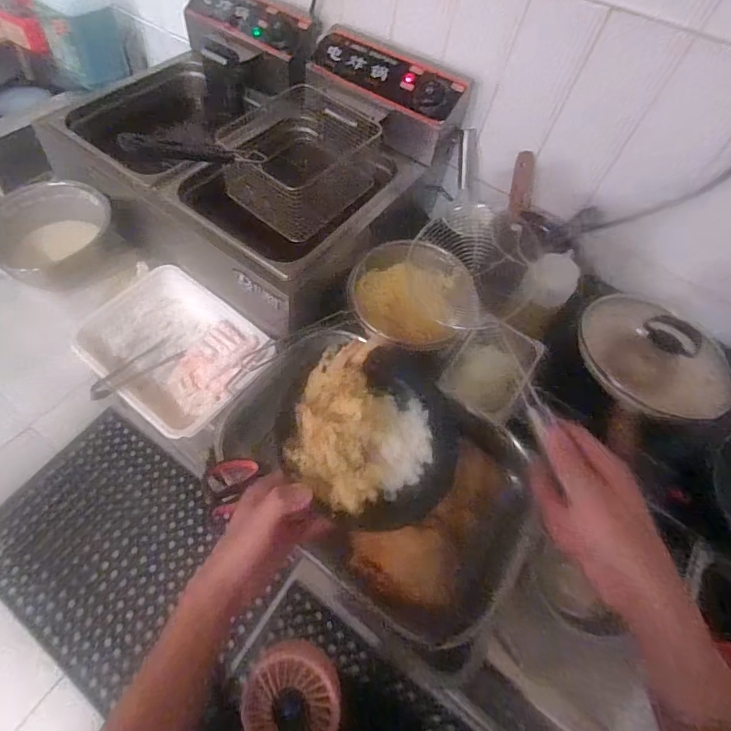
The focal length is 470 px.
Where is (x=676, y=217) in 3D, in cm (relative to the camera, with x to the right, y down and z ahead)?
(44.0, -21.9, 69.3)

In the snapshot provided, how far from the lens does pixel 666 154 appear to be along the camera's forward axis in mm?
637

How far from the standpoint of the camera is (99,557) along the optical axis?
50.62 inches

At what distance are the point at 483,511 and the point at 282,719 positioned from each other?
0.315 meters

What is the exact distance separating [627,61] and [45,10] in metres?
1.111

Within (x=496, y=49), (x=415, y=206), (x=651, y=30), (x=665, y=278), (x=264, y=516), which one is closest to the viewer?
(x=264, y=516)

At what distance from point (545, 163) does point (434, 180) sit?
7.60 inches

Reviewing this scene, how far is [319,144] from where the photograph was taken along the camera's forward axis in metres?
0.747

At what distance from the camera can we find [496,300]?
73.0cm

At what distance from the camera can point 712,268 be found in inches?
28.60

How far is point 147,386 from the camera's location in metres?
0.665

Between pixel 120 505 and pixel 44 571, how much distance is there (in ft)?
0.733

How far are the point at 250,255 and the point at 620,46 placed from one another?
0.540m

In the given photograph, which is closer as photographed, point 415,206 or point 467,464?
point 467,464

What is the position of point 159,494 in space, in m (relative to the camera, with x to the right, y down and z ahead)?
(-0.608, 0.361, 1.383)

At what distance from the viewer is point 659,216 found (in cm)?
70.0

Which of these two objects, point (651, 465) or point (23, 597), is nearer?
point (651, 465)

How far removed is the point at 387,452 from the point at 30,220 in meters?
0.655

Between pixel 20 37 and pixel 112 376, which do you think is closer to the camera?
pixel 112 376

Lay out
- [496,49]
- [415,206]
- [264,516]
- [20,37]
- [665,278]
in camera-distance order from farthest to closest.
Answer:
[20,37], [415,206], [665,278], [496,49], [264,516]

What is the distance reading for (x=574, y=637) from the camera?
0.596 meters

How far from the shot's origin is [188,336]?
27.89 inches

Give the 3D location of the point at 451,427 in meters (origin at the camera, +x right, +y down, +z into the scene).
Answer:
(0.107, 0.073, 0.647)
